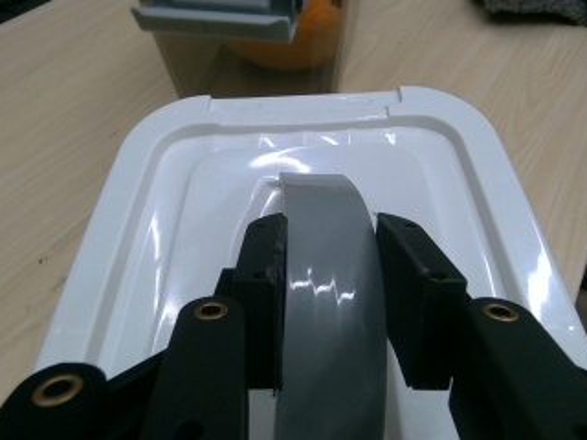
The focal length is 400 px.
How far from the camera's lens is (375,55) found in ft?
1.27

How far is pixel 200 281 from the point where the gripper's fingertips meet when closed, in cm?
5.4

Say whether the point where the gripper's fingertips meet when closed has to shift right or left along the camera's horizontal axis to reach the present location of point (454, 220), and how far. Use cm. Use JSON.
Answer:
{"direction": "right", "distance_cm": 4.7}

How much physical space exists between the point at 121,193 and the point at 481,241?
0.14 m

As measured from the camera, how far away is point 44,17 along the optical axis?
45.3 cm

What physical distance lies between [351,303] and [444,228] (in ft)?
0.24

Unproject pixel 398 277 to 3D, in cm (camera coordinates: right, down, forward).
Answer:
(2.2, 1.2, 8.3)

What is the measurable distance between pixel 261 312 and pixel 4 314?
23.2 centimetres

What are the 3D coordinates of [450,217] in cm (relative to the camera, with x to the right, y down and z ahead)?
(5.7, -0.1, 14.3)

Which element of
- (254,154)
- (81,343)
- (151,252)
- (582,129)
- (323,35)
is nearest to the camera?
(81,343)

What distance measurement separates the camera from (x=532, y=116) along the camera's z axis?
1.070 ft

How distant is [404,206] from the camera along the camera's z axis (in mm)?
148

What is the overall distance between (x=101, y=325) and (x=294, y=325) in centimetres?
7.2

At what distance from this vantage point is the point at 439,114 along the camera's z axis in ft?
0.57

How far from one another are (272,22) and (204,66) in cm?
8.6

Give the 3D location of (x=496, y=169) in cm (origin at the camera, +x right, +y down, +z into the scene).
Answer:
(7.8, -2.0, 15.3)

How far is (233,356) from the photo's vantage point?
0.190ft

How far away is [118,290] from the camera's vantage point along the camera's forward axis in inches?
5.23

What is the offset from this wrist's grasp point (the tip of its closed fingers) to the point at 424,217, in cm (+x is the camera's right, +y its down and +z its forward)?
(3.7, -0.8, 3.0)

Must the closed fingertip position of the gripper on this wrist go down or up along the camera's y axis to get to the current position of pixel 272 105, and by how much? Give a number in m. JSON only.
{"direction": "up", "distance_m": 0.062}

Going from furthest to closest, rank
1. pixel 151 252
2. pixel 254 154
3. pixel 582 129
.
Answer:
pixel 582 129 → pixel 254 154 → pixel 151 252

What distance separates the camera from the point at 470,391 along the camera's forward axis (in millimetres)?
66

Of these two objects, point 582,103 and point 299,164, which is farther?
point 582,103

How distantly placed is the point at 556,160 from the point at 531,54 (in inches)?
5.85

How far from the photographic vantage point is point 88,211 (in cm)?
27.7

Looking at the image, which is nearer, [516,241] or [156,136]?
[516,241]
